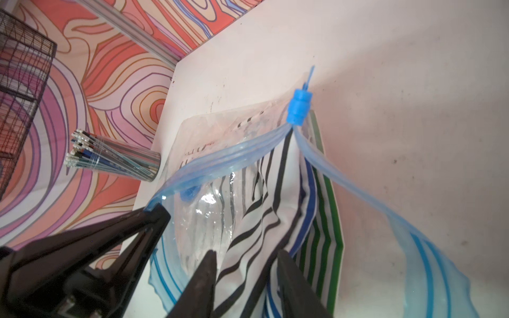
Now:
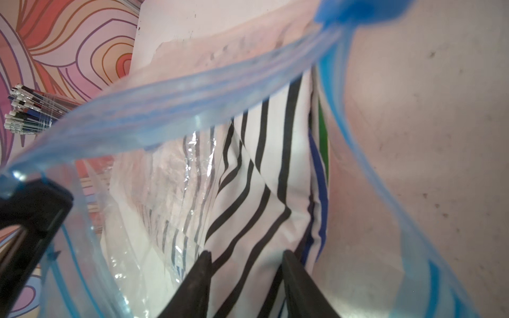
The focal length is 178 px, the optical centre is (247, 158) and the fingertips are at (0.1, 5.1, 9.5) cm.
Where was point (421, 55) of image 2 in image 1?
[388, 160]
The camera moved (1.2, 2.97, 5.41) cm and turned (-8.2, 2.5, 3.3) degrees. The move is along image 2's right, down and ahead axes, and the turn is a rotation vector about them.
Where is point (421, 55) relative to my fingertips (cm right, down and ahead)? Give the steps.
Match in image 1: (388, 160)
Lens distortion: small, but non-square pixels can throw off triangulation
Estimated depth ≈ 10.8 cm
Right of the camera ≈ 10.6 cm
Down from the camera ≈ -5.9 cm
Offset = (right, down, depth) − fingertips = (10.6, -5.9, 10.8) − (0.1, 5.1, 9.5) = (10.5, -11.0, 1.3) cm
Between the fingers? no
